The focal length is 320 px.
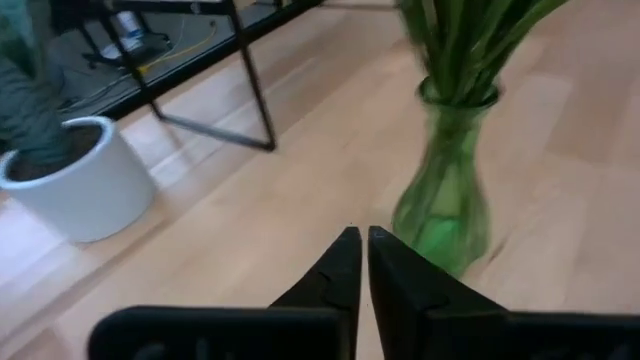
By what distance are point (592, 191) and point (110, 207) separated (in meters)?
0.391

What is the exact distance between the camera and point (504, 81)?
363 millimetres

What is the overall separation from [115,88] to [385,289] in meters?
3.294

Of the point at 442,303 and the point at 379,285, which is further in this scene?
the point at 379,285

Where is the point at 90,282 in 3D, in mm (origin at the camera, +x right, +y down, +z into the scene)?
(-186, 79, 256)

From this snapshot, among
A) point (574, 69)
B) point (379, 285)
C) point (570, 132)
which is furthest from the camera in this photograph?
point (574, 69)

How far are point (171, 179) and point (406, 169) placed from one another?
0.773 ft

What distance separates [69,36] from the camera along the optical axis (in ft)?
10.327

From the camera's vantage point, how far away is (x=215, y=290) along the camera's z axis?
9.24 inches

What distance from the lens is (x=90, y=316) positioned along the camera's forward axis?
234 millimetres

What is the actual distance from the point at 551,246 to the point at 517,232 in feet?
0.071

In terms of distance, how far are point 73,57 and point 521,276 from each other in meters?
4.096

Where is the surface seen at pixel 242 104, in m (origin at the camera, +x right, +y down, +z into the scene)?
(-0.104, -0.102, 0.418)

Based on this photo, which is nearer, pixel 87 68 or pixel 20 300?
pixel 20 300

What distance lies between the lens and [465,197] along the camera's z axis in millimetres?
184

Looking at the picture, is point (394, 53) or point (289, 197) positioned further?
point (394, 53)

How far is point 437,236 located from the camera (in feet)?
0.656

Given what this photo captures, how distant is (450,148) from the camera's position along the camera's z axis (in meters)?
0.164

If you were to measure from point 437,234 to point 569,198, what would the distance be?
0.408ft

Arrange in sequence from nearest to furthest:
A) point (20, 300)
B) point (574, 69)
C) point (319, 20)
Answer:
point (20, 300) < point (574, 69) < point (319, 20)

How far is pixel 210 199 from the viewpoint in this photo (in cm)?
30.2

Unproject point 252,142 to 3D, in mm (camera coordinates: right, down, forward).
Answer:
(-78, -45, 357)

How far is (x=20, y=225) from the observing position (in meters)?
0.317
